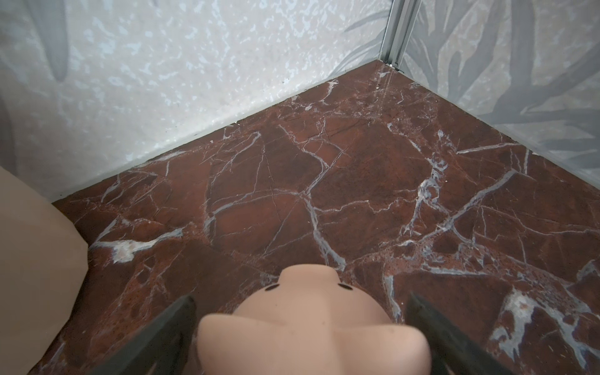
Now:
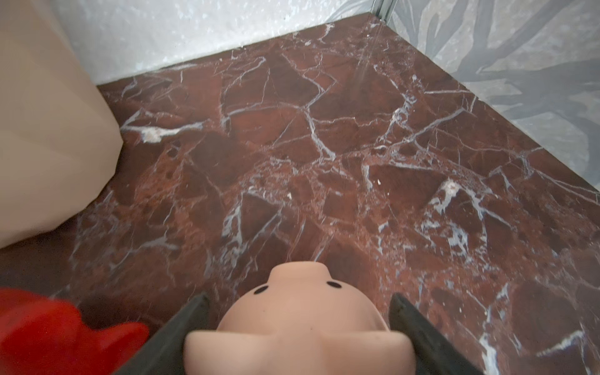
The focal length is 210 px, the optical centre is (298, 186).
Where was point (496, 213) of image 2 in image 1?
out of view
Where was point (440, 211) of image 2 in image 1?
[511, 353]
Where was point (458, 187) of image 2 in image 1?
[533, 303]
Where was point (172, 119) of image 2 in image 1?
[149, 227]
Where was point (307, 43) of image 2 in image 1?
[308, 107]
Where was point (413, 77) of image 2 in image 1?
[439, 133]
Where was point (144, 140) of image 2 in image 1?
[115, 259]
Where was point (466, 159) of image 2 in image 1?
[534, 253]
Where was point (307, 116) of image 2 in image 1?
[308, 205]
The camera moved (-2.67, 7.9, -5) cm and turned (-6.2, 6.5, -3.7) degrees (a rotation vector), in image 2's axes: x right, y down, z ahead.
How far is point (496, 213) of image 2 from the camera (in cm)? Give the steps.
Match in image 1: out of view, so can't triangulate
Depth ≈ 23.6 cm
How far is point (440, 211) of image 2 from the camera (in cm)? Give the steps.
Match in image 1: (511, 353)
Lens distortion: small, but non-square pixels can throw off triangulation
Depth ≈ 22.9 cm
